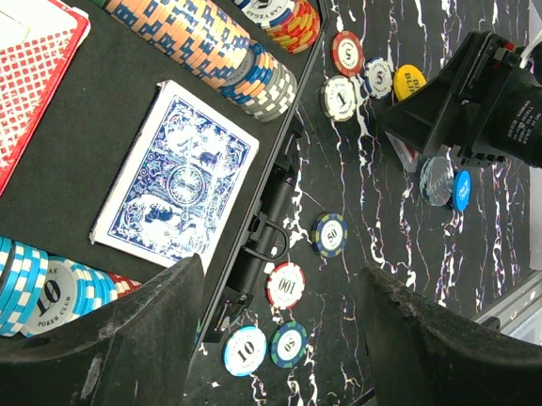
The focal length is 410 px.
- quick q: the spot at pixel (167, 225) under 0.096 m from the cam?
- no
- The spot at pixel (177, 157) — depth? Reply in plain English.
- Maybe 0.216 m.
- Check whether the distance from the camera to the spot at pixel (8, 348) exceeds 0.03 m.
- yes
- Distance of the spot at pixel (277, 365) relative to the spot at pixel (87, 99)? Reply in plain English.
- Straight line: 0.254 m.
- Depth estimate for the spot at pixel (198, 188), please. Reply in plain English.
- 0.225 m.
